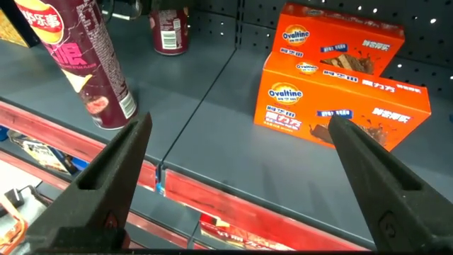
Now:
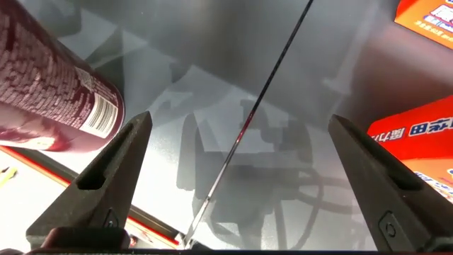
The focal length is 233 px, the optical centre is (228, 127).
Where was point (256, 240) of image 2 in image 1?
[201, 158]
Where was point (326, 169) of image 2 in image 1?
[241, 124]
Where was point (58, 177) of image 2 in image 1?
[90, 138]
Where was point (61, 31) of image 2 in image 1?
hidden
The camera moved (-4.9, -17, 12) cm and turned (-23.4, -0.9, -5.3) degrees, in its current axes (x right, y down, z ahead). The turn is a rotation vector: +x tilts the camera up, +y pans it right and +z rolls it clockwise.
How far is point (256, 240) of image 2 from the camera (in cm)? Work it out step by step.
Same point in image 1: (201, 158)
Lens distortion: small
With the camera's turn undone = (201, 158) rotated by (23.4, 0.9, 5.3) degrees = (206, 59)
Disparity in y = 59 - 240 = -181 px
Pixels from centre = 59 - 127 = -68 px
Depth = (focal length * move down - pixels from centre * move ahead) / disparity = (233 * (-17) - (-68) * 12) / (-181) = (-3961 - (-816)) / (-181) = -3145 / (-181) = 17.4 cm
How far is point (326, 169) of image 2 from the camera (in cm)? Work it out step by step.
Same point in image 1: (241, 124)
Lens distortion: small
With the camera's turn undone = (241, 124) rotated by (23.4, 0.9, 5.3) degrees = (251, 24)
Disparity in y = 24 - 169 = -145 px
Pixels from centre = 24 - 127 = -103 px
Depth = (focal length * move down - pixels from centre * move ahead) / disparity = (233 * (-17) - (-103) * 12) / (-145) = (-3961 - (-1236)) / (-145) = -2725 / (-145) = 18.8 cm
